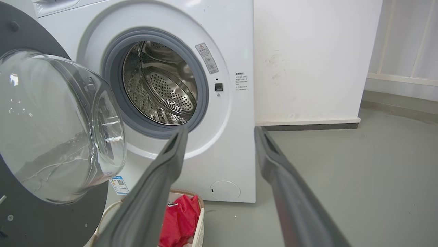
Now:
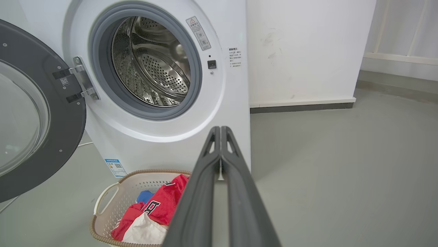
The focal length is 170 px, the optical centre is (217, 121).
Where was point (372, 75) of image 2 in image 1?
[376, 95]
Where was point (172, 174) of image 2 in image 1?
[176, 194]
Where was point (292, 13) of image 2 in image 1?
[295, 36]
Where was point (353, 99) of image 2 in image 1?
[358, 120]
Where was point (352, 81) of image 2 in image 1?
[356, 101]
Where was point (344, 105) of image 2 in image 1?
[349, 125]
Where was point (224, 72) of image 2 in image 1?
[231, 94]
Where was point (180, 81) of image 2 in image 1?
[185, 98]
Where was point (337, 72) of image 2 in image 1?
[341, 92]
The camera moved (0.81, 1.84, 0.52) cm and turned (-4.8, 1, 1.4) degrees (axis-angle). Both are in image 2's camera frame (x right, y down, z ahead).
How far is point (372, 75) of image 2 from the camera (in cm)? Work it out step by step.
In image 1: (376, 95)
Lens distortion: too large to triangulate
Estimated depth ≈ 127.1 cm
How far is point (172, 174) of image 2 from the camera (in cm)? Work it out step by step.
In image 1: (176, 194)
Lens distortion: small
With the camera's turn undone = (176, 194) rotated by (4.8, -1, -1.4) degrees = (176, 179)
Parallax in y = 179 − 174 = 5 px, too small to triangulate
Estimated depth ≈ 60.2 cm
